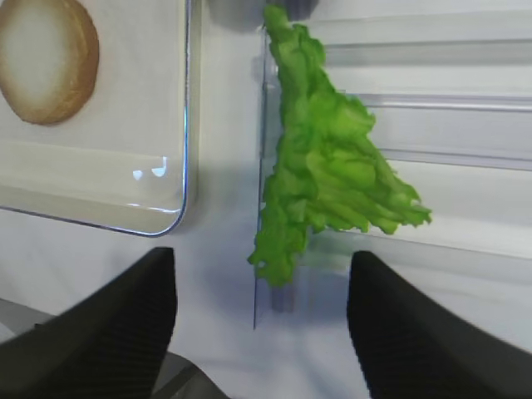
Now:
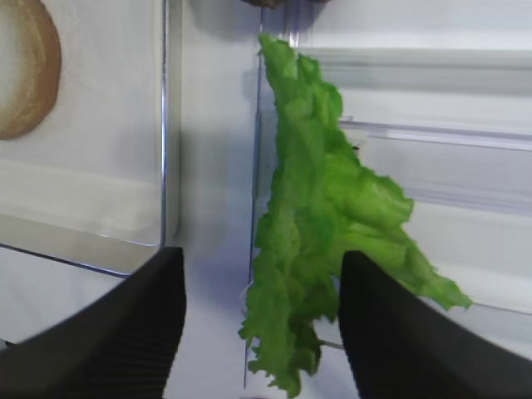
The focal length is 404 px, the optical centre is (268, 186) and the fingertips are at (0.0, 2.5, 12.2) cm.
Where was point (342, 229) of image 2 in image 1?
[328, 158]
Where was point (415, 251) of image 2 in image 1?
[381, 159]
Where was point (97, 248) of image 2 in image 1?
[126, 216]
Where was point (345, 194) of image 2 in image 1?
[327, 124]
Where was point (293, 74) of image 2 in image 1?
[286, 30]
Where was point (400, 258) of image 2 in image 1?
[371, 176]
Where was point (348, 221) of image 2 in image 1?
[331, 147]
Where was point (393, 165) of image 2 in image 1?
[380, 132]
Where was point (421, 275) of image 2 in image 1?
[388, 183]
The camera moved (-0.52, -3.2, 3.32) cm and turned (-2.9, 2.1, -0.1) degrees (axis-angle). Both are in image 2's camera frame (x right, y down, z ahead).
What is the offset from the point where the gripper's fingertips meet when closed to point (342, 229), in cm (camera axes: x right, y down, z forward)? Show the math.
In image 1: (328, 158)
Lens distortion: small
With the camera's turn undone = (328, 158) rotated by (2.9, -2.1, 0.1) degrees = (313, 138)
Parallax in y = 138 - 229 = -91 px
Pixels from centre = 138 - 186 = -48 px
Depth = (focal length * move down - pixels from centre * move ahead) / parallax = (404 * (-3.2) - (-48) * 3.32) / (-91) = (-1292.8 - (-159.36)) / (-91) = -1133.44 / (-91) = 12.5 cm
Right of the camera = (x - centre x) * depth / focal length = (342 - 268) * 12.5 / 404 = 2.3 cm
Down from the camera = (y - centre y) * depth / focal length = (229 - 186) * 12.5 / 404 = 1.3 cm
From the fingertips = (right, down, depth) - fingertips = (2.3, 1.3, 12.5) - (0.0, 2.5, 12.2) = (2.3, -1.2, 0.3) cm
Is that point where the fingertips would close? maybe
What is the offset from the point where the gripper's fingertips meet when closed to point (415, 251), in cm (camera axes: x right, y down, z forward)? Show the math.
In image 1: (381, 159)
Lens distortion: small
With the camera's turn undone = (381, 159) rotated by (2.9, -2.1, 0.1) degrees = (366, 139)
Parallax in y = 139 - 251 = -112 px
Pixels from centre = 139 - 186 = -47 px
Depth = (focal length * move down - pixels from centre * move ahead) / parallax = (404 * (-3.2) - (-47) * 3.32) / (-112) = (-1292.8 - (-156.04)) / (-112) = -1136.76 / (-112) = 10.1 cm
Right of the camera = (x - centre x) * depth / focal length = (415 - 268) * 10.1 / 404 = 3.7 cm
Down from the camera = (y - centre y) * depth / focal length = (251 - 186) * 10.1 / 404 = 1.6 cm
From the fingertips = (right, down, depth) - fingertips = (3.7, 1.6, 10.1) - (0.0, 2.5, 12.2) = (3.7, -0.9, -2.1) cm
Is that point where the fingertips would close? maybe
